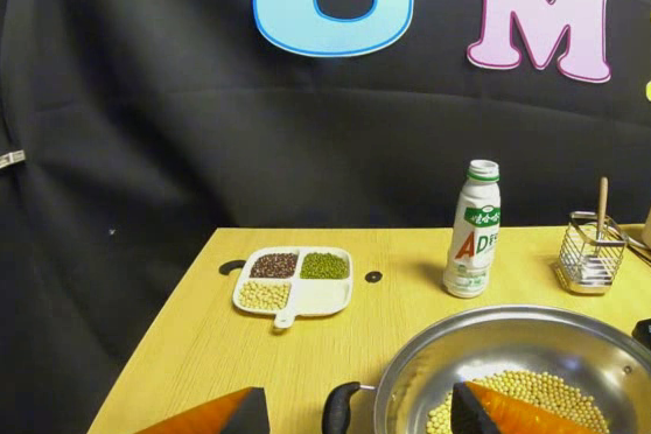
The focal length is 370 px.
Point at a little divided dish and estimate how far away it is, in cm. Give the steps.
Location: (296, 277)
Opposite edges: (235, 287), (351, 287)
Apparent size = 351 - 235 = 116 px
Real size ≈ 15.8 cm
Depth = focal length · real size / apparent size = 370 · 15.8 / 116 = 50.4 cm
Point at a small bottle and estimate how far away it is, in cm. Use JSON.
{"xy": [477, 210], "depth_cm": 43.2}
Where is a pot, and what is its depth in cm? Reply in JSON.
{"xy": [498, 338], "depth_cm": 34.2}
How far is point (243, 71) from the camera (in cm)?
58.3
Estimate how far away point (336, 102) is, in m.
0.64
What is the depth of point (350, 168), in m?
0.69
